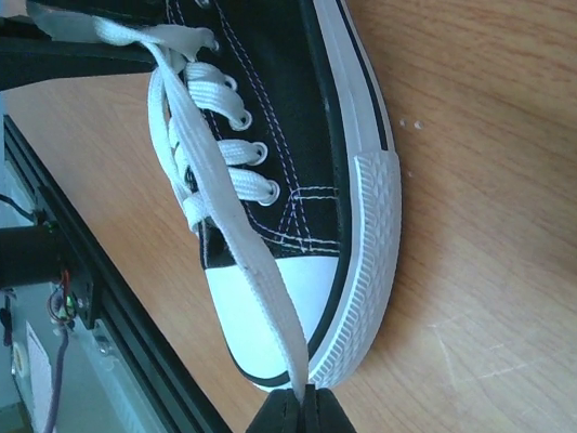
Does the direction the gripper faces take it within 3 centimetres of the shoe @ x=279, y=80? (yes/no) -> No.
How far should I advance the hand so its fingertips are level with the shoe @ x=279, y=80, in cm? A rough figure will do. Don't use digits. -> Nine centimetres.
